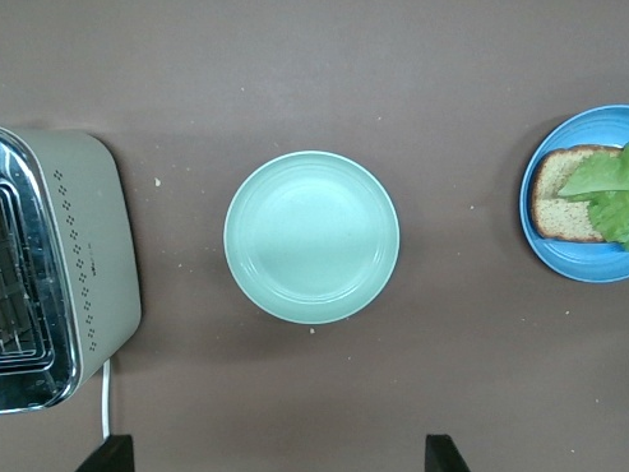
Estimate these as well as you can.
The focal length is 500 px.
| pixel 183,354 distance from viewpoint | 61.2 cm |
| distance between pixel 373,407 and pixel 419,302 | 14.9 cm |
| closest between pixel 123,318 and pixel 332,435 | pixel 123,318 |
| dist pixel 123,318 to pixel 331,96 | 33.5 cm |
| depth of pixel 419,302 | 60.0 cm |
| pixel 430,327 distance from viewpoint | 60.5 cm |
